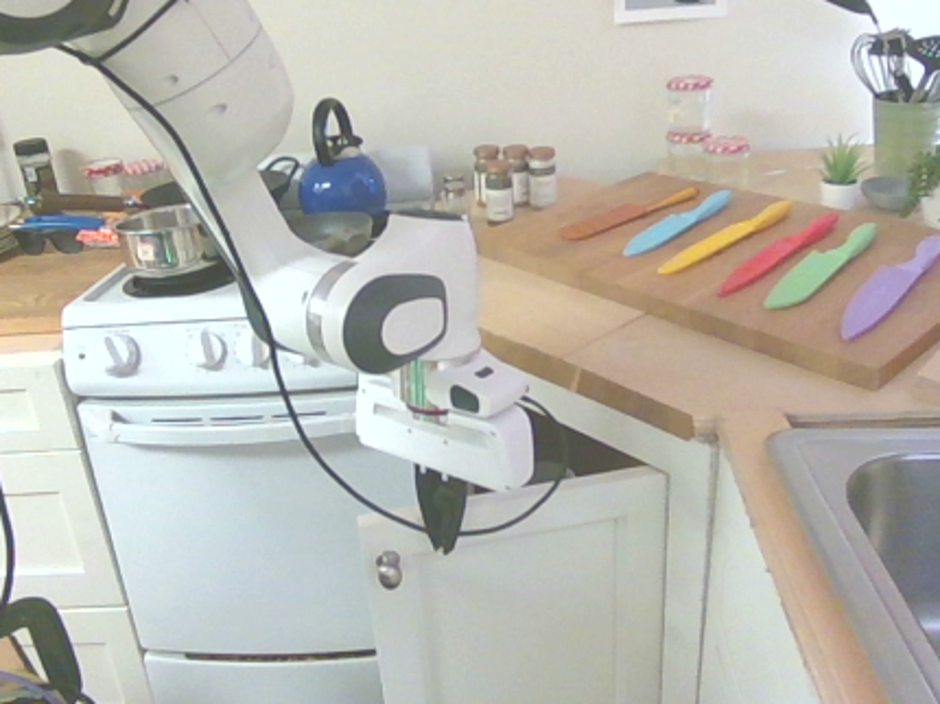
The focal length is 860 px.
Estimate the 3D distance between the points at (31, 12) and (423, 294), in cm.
37.4
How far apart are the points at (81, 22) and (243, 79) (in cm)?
12.7
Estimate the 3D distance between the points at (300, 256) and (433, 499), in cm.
28.2
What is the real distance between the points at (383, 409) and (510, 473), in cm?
15.8
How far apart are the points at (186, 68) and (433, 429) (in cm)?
43.0
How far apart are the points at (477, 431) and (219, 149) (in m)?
0.363
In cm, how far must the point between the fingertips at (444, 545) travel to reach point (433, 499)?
5.8
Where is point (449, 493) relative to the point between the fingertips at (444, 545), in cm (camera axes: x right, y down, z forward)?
0.4, -6.3, -3.8
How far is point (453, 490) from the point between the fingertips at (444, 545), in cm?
7.7
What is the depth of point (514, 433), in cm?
77.6
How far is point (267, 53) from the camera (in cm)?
56.0
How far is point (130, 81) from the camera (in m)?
0.540
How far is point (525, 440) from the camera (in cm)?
78.8
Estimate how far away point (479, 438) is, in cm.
79.6
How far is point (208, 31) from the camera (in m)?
0.529
